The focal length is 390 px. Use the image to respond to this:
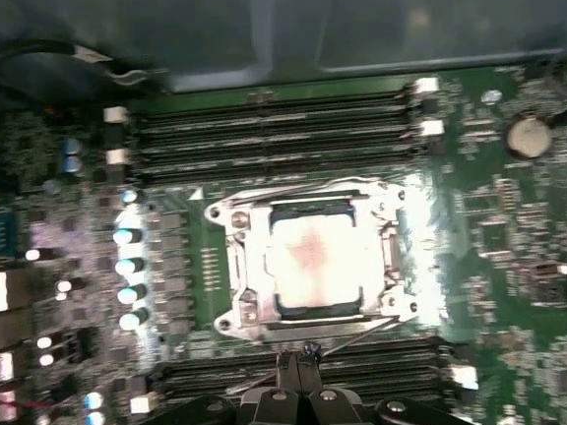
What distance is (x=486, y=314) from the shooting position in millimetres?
198

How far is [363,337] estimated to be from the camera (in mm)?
194

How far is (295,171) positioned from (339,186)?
2.3cm

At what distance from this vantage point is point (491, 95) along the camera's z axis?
20.4cm

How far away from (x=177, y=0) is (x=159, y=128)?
0.077 m

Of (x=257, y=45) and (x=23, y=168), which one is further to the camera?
(x=23, y=168)

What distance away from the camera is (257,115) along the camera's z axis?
0.653 ft

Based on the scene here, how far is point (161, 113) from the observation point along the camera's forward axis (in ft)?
0.646

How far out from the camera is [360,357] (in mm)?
192

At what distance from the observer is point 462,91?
0.205 m

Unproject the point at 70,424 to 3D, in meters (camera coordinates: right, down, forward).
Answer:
(-0.107, 0.107, 0.190)

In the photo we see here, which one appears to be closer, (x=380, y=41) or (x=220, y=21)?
(x=220, y=21)

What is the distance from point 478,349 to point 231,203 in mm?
145

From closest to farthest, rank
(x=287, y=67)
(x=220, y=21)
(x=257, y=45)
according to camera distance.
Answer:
(x=220, y=21) < (x=257, y=45) < (x=287, y=67)

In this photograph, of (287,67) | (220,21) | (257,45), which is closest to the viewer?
(220,21)

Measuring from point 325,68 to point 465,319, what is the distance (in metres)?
0.144

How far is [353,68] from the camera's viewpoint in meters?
0.196

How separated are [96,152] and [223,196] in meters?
0.070

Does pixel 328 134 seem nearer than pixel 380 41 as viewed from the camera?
No

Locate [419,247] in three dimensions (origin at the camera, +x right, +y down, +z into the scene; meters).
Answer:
(0.069, 0.018, 0.199)

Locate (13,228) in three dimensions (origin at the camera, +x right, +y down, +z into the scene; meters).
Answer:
(-0.137, 0.008, 0.192)

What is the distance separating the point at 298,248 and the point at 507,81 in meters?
0.140

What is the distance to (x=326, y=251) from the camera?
0.190 meters
